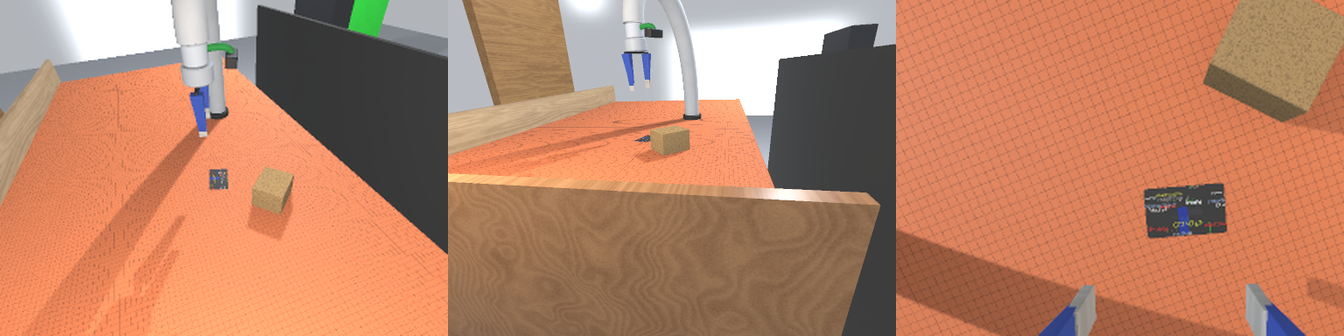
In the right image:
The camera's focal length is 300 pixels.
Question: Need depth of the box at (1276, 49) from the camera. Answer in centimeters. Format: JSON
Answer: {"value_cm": 23.5}

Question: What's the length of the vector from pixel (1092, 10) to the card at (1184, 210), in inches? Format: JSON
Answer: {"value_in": 8.8}

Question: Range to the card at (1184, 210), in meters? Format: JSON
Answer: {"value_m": 0.309}

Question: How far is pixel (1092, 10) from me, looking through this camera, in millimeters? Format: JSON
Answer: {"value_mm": 327}

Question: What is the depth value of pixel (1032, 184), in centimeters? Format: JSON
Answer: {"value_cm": 34.1}

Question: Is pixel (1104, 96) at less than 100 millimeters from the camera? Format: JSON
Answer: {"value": false}

